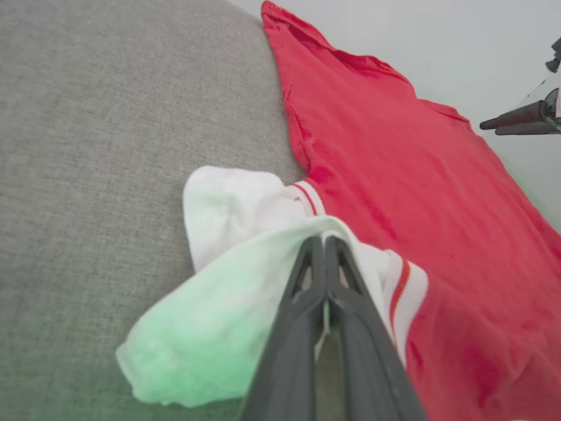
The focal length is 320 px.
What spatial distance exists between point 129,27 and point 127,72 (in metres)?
0.045

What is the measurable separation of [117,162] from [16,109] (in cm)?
4.4

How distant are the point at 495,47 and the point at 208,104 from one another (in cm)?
60.7

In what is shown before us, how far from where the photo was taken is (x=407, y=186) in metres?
0.237

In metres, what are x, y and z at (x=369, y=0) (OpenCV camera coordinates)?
(0.135, -0.322, 0.467)

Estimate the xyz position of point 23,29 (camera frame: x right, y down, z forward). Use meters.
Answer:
(-0.126, -0.089, 0.167)

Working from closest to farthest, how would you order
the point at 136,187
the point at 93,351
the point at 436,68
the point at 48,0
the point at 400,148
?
the point at 93,351, the point at 136,187, the point at 48,0, the point at 400,148, the point at 436,68

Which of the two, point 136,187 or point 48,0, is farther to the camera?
point 48,0

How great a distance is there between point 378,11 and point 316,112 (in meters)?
0.369

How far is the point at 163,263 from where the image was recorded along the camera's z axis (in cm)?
13.5

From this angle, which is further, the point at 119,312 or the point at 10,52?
the point at 10,52

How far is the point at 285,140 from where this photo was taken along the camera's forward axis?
202mm

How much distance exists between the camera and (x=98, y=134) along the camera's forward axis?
0.152 metres

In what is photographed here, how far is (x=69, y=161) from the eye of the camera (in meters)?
0.140

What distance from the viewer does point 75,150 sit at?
0.469 ft

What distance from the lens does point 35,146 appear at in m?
0.137

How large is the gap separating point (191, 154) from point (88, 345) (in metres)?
0.090

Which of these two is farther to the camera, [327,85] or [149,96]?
[327,85]

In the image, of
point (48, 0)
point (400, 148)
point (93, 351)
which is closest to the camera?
point (93, 351)

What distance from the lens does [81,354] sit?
0.367 feet

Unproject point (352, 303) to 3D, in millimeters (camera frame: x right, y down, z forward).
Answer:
(16, 21, 74)

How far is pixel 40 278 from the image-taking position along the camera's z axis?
4.58 inches

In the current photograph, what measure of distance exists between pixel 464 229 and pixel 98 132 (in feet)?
0.823
